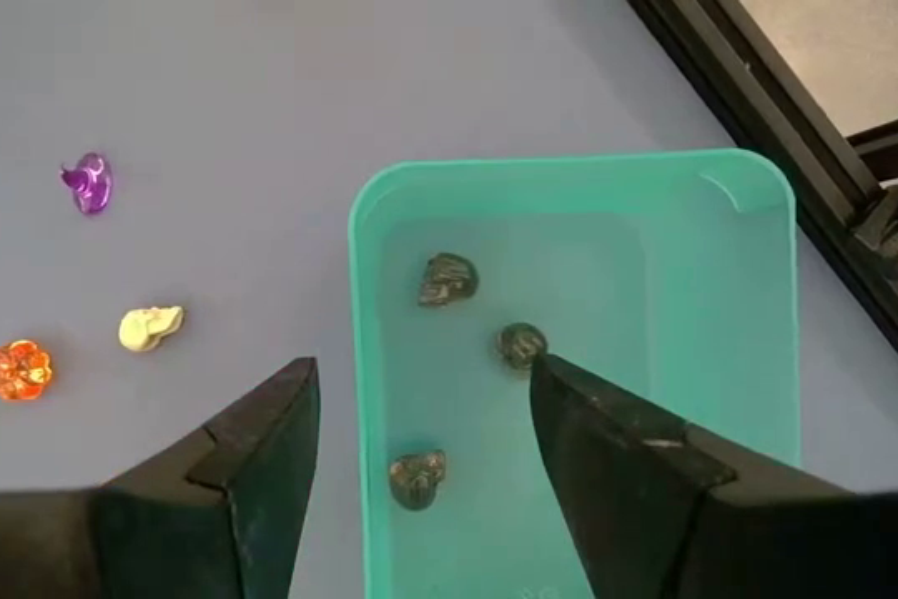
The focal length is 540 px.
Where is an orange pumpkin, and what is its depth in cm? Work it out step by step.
Pixel: (19, 370)
Edges: (13, 343), (24, 400)
Span in pixels = sqrt((24 - 13)^2 + (400 - 343)^2) = 58 px
Physical span ≈ 2.3 cm
Distance = focal length * physical span / span in pixels = 540 * 2.3 / 58 = 21.4 cm
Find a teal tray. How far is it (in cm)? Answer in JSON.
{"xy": [750, 285], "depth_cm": 16.0}
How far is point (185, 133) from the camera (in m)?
0.217
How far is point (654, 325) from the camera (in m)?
0.216
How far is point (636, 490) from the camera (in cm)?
7.0
